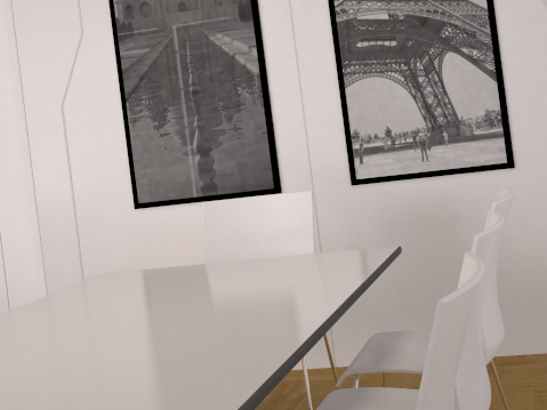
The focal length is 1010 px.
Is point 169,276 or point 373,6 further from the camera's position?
point 373,6

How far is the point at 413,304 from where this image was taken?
193 inches

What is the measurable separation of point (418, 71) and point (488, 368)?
1406 mm

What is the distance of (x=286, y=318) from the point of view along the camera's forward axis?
2658 mm

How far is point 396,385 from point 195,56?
1869 mm

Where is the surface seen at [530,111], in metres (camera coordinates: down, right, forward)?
(-0.43, 1.20, 4.66)

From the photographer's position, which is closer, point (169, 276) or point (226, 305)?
point (226, 305)

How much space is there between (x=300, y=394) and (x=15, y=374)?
2386 millimetres

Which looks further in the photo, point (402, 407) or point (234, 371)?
point (402, 407)

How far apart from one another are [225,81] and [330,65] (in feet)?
1.77

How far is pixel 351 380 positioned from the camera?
477cm

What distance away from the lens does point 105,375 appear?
229 centimetres

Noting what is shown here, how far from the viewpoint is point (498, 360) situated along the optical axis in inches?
188

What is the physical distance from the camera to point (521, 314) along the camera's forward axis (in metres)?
4.78

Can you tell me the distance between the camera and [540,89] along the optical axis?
183 inches

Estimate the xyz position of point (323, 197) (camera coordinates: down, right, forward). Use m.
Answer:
(-0.04, 0.25, 4.98)

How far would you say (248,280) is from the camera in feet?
11.1

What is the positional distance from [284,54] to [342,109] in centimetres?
39

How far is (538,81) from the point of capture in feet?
15.2

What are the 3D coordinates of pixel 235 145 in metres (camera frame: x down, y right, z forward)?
(-0.30, -0.19, 5.05)

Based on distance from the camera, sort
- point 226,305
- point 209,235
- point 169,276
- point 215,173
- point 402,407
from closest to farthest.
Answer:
point 402,407
point 226,305
point 169,276
point 209,235
point 215,173

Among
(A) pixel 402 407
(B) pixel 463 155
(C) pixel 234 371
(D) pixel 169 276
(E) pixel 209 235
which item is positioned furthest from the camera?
(B) pixel 463 155

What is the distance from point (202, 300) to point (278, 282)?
279 millimetres
